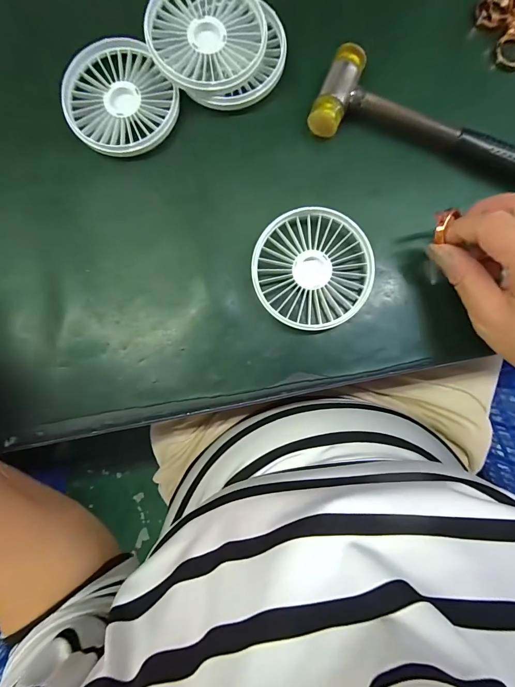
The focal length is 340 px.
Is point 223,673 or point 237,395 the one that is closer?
point 223,673

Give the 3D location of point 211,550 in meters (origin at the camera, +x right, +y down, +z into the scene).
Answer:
(-0.028, 0.123, 0.201)

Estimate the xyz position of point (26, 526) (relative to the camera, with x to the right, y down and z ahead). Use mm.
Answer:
(-176, 139, 256)

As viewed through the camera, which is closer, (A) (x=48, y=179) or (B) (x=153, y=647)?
(B) (x=153, y=647)

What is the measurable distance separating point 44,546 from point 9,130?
33.4 centimetres

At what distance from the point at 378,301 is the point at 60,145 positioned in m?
0.279

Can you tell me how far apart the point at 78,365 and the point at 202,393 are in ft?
0.322

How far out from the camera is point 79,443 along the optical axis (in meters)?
0.940

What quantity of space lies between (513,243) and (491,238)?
0.012 m

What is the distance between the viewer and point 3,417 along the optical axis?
26.9 centimetres

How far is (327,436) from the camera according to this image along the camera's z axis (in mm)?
305

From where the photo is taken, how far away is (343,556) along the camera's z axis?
18.6 centimetres

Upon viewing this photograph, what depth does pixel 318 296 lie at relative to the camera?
0.840 ft

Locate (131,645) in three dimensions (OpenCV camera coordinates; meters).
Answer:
(-0.066, 0.158, 0.177)

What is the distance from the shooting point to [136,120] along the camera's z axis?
0.266 metres

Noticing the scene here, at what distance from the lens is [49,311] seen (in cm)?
26.5

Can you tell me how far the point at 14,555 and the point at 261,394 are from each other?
0.220 meters

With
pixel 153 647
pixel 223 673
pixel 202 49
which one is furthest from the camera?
pixel 202 49

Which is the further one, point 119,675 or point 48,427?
point 48,427

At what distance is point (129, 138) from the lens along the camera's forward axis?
266 mm

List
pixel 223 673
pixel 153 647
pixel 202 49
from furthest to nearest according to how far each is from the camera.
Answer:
pixel 202 49, pixel 153 647, pixel 223 673

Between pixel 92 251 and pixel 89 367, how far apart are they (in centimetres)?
9.0

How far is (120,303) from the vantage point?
26.6cm
